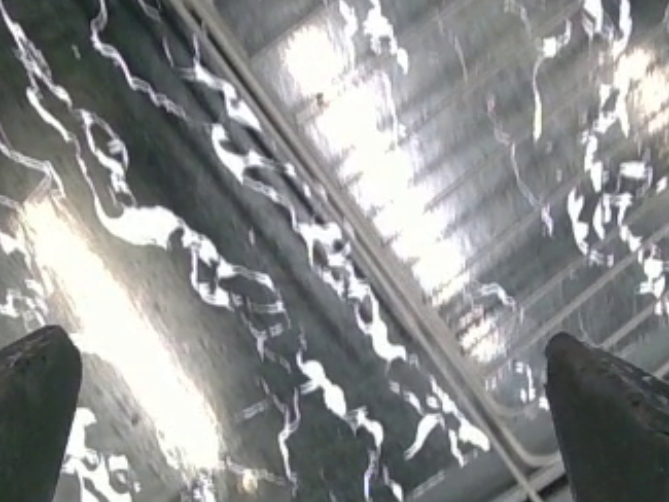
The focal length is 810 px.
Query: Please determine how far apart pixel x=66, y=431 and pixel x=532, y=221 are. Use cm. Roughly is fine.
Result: Approx. 27 cm.
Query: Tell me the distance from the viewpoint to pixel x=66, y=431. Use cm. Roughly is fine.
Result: Approx. 14 cm.
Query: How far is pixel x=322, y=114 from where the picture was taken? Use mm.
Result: Approx. 338 mm.
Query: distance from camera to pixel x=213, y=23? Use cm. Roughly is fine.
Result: Approx. 32 cm.
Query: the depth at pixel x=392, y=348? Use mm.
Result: Approx. 365 mm.
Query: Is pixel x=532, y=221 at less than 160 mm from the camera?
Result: No.
